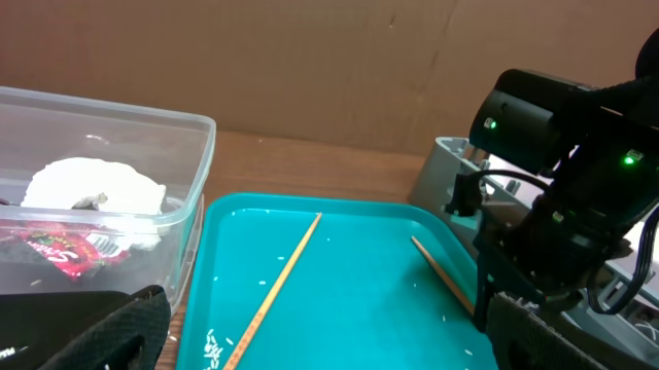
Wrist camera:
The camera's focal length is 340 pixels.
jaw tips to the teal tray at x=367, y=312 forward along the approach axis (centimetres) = 15
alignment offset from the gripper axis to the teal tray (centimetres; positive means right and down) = +3, +17
